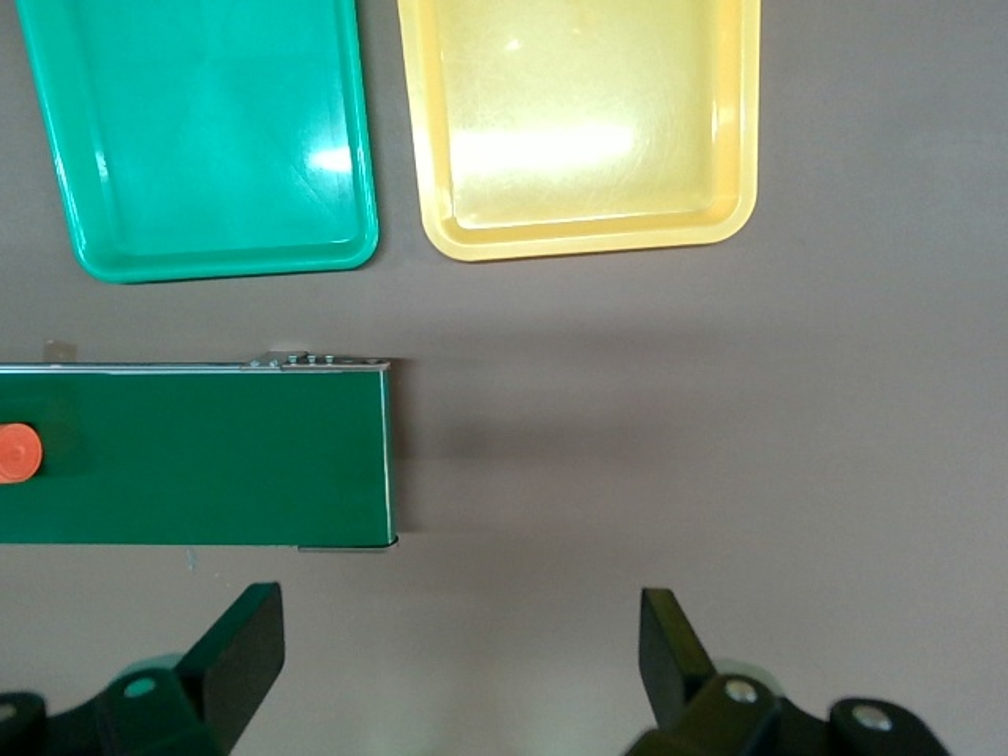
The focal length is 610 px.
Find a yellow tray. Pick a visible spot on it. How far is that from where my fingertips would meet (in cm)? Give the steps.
Where the fingertips would meet: at (467, 602), depth ≈ 16.4 cm
Yellow tray: at (583, 133), depth ≈ 49.2 cm
Forward = object depth − fingertip depth = 49.2 − 16.4 = 32.8 cm
Right of the fingertips ≈ 7.2 cm
Down from the fingertips ≈ -26.0 cm
Total distance = √(forward² + right² + down²) = √(32.8² + 7.2² + (-26.0)²) = 42.5 cm
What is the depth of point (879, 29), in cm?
47.1
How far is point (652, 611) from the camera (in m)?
0.135
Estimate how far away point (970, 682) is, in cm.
60.8
